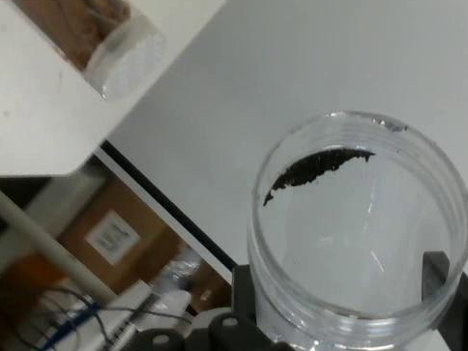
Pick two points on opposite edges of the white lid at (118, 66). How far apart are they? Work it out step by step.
True size: about 5.9 cm
Opposite edges: (96, 89), (156, 29)
Size in pixels = sqrt((156 - 96)^2 + (89 - 29)^2) = 85 px
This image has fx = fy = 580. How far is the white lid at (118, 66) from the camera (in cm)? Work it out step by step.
Depth = focal length * true size / size in pixels = 580 * 5.9 / 85 = 40.3 cm
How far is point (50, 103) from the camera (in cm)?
66.3
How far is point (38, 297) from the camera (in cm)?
131.4
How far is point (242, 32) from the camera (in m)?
1.16
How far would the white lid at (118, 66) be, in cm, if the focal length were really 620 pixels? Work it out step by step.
Depth = focal length * true size / size in pixels = 620 * 5.9 / 85 = 43.0 cm
